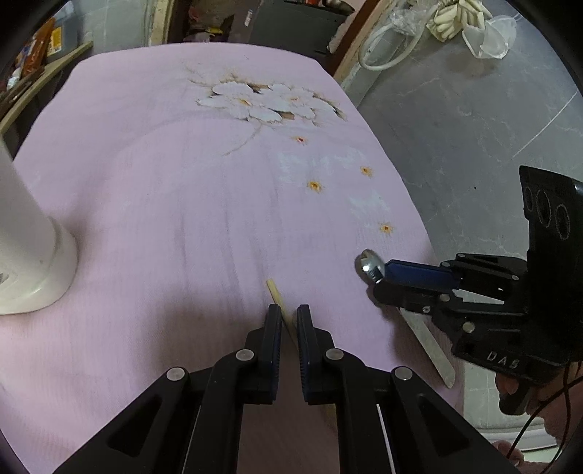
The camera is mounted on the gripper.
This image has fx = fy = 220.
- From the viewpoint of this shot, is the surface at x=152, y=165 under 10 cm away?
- no
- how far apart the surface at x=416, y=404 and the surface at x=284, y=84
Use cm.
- 35.7 cm
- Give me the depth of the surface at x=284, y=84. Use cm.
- 25.3 cm
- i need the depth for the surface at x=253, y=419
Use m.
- 0.095 m
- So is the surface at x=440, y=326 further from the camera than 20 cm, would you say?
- no
